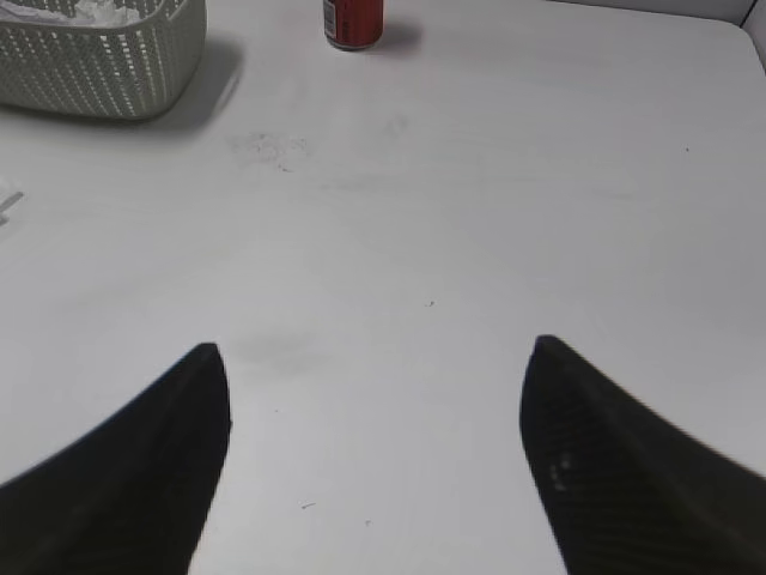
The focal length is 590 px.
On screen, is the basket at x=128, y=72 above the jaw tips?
Yes.
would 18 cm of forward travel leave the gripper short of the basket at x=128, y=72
Yes.
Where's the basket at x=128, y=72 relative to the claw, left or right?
Left.
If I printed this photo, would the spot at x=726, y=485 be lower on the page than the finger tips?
Yes.
